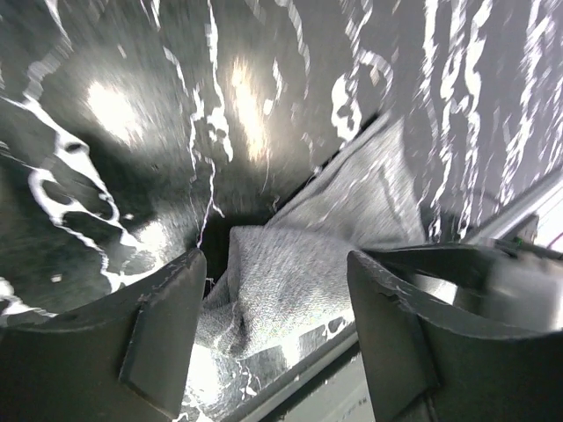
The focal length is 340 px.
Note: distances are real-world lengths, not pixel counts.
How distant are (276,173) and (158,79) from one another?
0.271 ft

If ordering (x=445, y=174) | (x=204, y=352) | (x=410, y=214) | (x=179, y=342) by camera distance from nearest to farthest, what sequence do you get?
(x=179, y=342), (x=204, y=352), (x=410, y=214), (x=445, y=174)

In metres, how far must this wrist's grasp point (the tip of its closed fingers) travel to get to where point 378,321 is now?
0.06

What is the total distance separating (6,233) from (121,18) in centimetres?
9.7

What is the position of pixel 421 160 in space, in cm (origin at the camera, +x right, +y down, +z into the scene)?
(12.2, -4.7, 29.9)

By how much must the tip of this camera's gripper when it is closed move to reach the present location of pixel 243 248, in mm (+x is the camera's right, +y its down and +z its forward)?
(-19, -1, 36)

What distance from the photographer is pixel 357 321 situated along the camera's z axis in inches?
5.02

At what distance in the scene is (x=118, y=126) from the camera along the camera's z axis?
0.479ft

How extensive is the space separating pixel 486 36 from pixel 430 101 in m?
0.10

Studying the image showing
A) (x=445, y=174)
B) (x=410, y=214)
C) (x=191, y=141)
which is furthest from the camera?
(x=445, y=174)

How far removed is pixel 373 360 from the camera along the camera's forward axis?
0.347ft

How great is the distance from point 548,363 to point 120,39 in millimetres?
164

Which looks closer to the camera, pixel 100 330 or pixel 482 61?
pixel 100 330

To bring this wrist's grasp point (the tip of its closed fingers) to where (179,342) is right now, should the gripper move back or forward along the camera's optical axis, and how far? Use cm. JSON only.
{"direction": "back", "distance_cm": 3.8}

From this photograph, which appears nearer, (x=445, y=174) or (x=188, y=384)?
(x=188, y=384)

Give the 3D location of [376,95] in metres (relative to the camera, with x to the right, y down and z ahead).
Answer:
(0.066, -0.084, 0.240)

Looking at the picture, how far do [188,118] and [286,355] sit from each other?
0.614 feet

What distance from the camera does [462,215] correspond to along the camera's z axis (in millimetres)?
381

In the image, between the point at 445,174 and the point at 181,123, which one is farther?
the point at 445,174

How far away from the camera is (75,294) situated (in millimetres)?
154

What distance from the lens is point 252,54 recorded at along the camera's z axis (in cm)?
17.4

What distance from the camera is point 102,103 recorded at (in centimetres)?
14.0

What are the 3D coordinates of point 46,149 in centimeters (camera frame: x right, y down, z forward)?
(-9.3, -2.6, 13.3)

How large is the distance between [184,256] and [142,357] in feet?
0.17

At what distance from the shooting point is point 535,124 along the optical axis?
442 mm

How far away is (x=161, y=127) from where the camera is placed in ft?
0.52

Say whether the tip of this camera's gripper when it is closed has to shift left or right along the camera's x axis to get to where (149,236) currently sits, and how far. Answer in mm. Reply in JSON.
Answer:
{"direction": "left", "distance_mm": 64}
